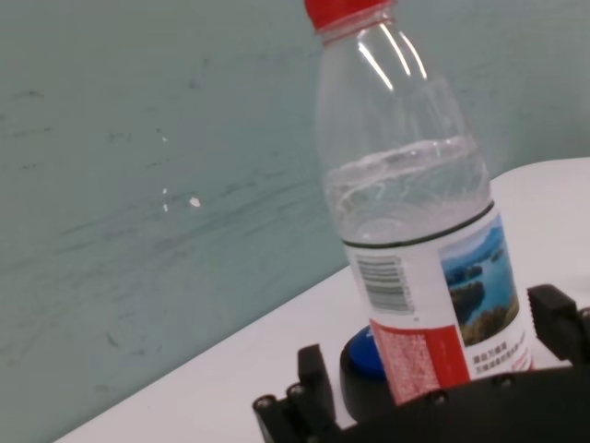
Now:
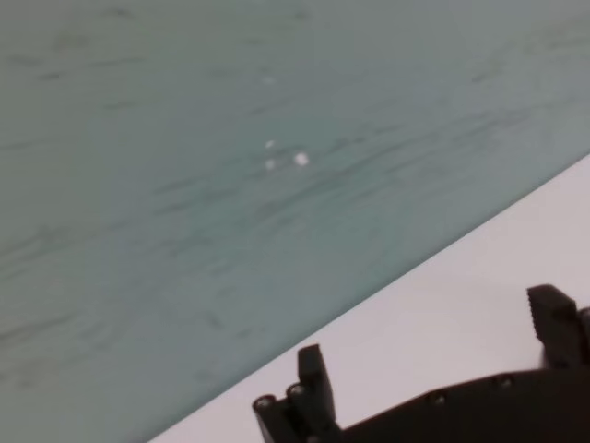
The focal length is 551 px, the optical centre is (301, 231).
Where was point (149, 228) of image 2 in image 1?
[57, 262]
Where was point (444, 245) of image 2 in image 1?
[337, 270]
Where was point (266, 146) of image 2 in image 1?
[163, 192]
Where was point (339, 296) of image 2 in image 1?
[236, 316]
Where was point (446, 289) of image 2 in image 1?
[324, 307]
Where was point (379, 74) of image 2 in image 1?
[267, 129]
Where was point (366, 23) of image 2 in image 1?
[253, 89]
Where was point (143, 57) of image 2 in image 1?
[50, 126]
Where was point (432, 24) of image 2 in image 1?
[316, 86]
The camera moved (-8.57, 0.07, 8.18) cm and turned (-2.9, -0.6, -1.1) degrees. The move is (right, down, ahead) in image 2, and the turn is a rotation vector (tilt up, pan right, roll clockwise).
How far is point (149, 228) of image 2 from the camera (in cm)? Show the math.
Match in image 1: (57, 262)
Lens distortion: small
Without the rotation = (57, 262) rotated by (2.9, 0.6, 1.1) degrees = (64, 229)
Disparity in x = 64 − 149 = -85 px
Pixels from centre = 64 − 301 = -237 px
Depth = (focal length × move right − pixels from centre × move ahead) / disparity = (551 × (-8.57) − (-237) × 8.18) / (-85) = (-4722.07 − (-1938.66)) / (-85) = -2783.41 / (-85) = 32.7 cm
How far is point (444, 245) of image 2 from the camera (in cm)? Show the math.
Match in image 1: (337, 270)
Lens distortion: small
Without the rotation = (337, 270) rotated by (2.9, 0.6, 1.1) degrees = (342, 243)
Disparity in x = 342 − 444 = -102 px
Pixels from centre = 342 − 301 = 41 px
Depth = (focal length × move right − pixels from centre × move ahead) / disparity = (551 × (-8.57) − 41 × 8.18) / (-102) = (-4722.07 − 335.38) / (-102) = -5057.45 / (-102) = 49.6 cm
